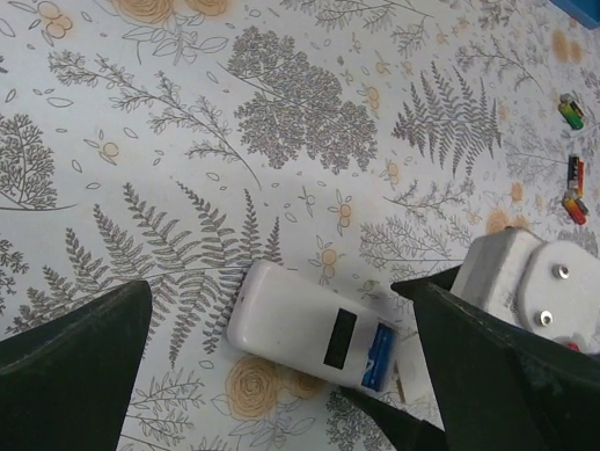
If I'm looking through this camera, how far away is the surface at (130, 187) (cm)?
I'd say 23.9 cm.
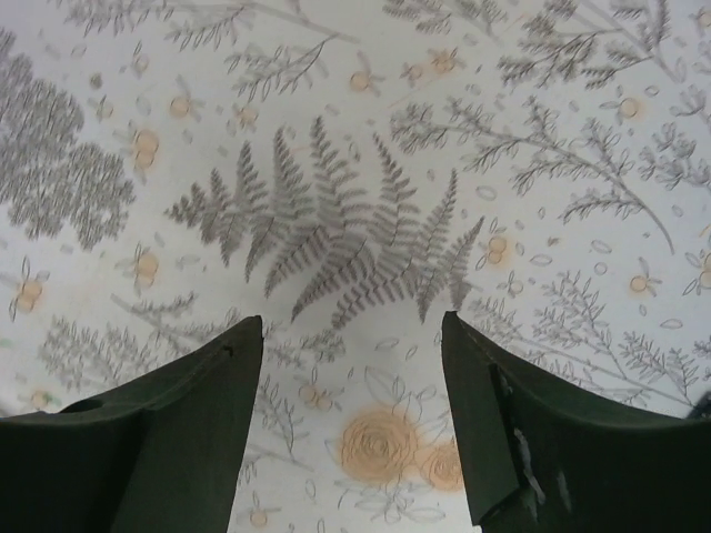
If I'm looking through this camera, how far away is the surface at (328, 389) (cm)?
I'd say 23.0 cm.
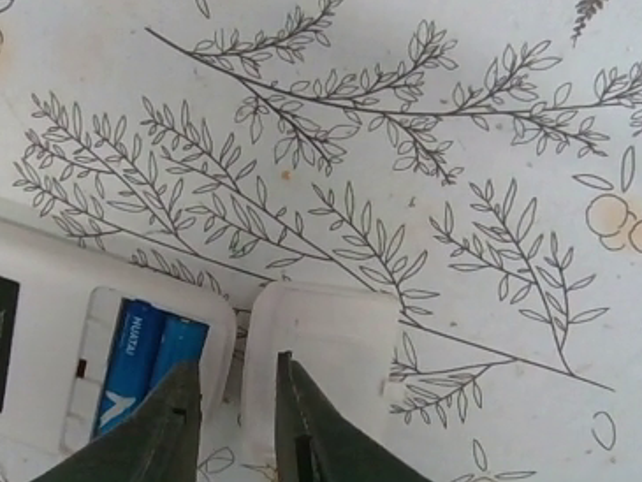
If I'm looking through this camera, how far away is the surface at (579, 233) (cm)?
I'd say 16.4 cm.
